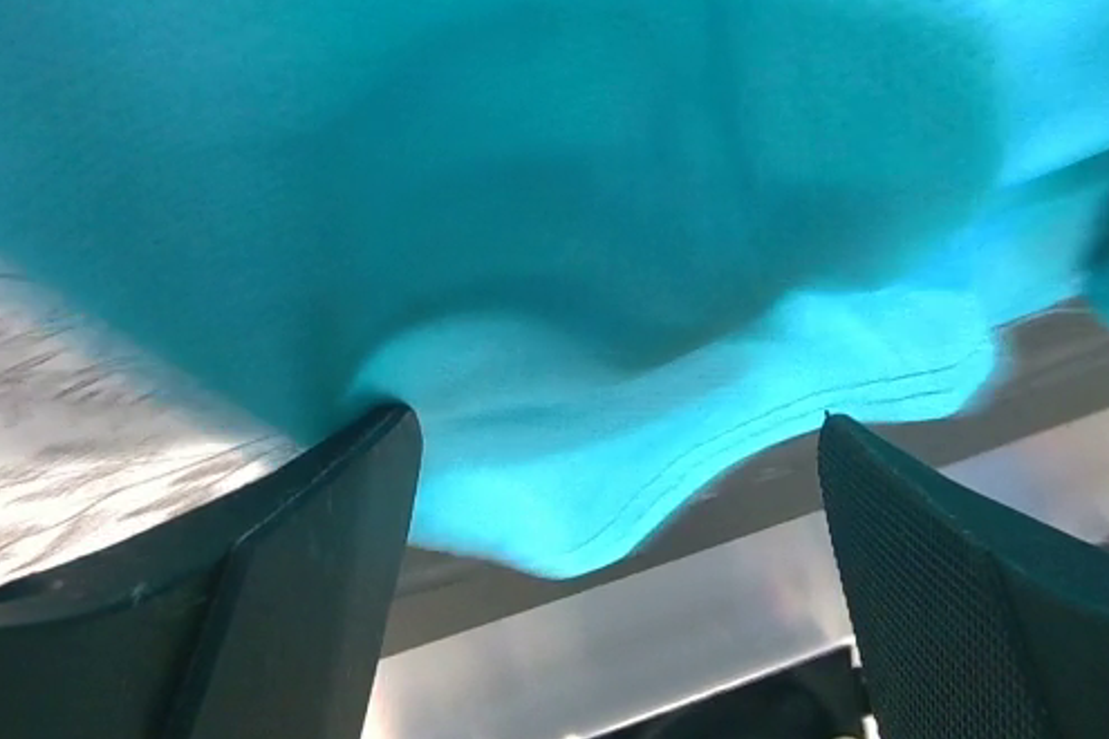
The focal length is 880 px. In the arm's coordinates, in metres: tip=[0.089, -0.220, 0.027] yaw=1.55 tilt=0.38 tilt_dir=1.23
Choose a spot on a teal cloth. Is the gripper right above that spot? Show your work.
Teal cloth: at (632, 126)
Spot straight below the gripper: (592, 388)
Gap right in the picture: about 0.007 m
Gap up in the picture: about 0.058 m
Picture right, in the arm's axes = (cos(yaw), sin(yaw)) = (cos(1.55), sin(1.55)) = (0.021, 1.000)
Picture up, in the arm's axes = (-sin(yaw), cos(yaw)) = (-1.000, 0.021)
Move = gap right * picture right + gap up * picture up = 0.007 * (0.021, 1.000) + 0.058 * (-1.000, 0.021) = (-0.058, 0.008) m
New position = tip + move = (0.089, -0.220) + (-0.058, 0.008) = (0.031, -0.212) m
Length of the move = sqrt((-0.058)^2 + 0.008^2) = 0.059 m
Lined up (within 0.02 m)? 0.059 >= 0.02, so no
